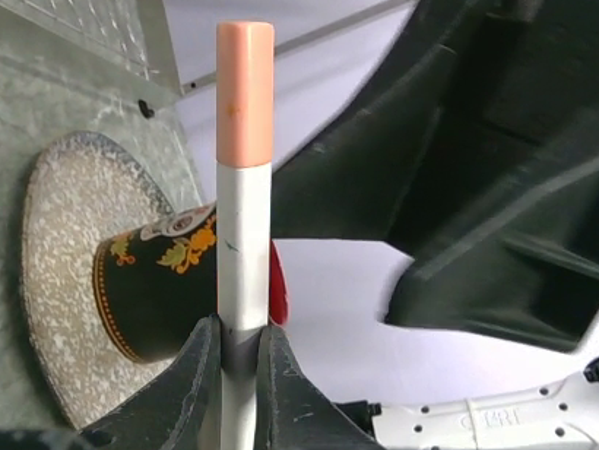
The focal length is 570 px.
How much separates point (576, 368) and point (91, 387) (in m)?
0.64

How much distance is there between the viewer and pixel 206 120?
0.78 meters

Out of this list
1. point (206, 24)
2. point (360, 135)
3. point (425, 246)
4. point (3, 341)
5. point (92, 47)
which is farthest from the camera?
point (206, 24)

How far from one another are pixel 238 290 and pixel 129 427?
0.06 metres

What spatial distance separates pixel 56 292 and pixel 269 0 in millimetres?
538

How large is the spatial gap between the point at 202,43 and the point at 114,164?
0.36m

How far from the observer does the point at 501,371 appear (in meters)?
0.77

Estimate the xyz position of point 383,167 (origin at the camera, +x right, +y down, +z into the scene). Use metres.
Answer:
(0.026, -0.018, 0.181)

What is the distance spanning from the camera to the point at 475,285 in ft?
0.43

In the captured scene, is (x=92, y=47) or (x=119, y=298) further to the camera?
(x=92, y=47)

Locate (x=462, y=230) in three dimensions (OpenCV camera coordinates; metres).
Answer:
(0.035, 0.001, 0.126)

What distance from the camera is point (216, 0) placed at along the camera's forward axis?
0.77 metres

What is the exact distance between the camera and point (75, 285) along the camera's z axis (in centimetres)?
37.2

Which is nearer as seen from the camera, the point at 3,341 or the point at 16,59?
the point at 3,341

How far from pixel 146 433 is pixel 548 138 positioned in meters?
0.15

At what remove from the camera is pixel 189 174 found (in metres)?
0.71

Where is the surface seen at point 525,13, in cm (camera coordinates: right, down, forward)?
(7.1, -6.6, 18.7)

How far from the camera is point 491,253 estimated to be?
130 millimetres

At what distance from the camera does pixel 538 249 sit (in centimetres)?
14.3

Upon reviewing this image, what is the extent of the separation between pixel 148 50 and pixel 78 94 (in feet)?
0.48

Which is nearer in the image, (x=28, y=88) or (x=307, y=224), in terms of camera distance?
(x=307, y=224)

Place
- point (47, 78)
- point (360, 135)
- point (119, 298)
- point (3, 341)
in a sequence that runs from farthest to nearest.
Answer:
point (47, 78) > point (119, 298) > point (3, 341) > point (360, 135)

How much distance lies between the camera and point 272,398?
0.302 ft
